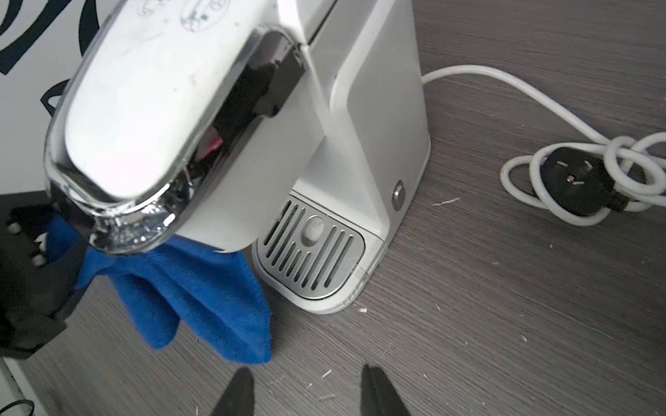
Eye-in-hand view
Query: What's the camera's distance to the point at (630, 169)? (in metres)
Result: 0.283 m
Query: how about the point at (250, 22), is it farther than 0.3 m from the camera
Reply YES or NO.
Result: NO
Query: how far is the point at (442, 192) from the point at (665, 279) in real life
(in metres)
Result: 0.158 m
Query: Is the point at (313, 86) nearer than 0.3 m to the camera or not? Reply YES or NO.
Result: YES
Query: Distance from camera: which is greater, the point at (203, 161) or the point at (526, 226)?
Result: the point at (526, 226)
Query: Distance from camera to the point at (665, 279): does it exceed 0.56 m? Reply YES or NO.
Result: NO
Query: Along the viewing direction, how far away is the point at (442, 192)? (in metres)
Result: 0.324 m
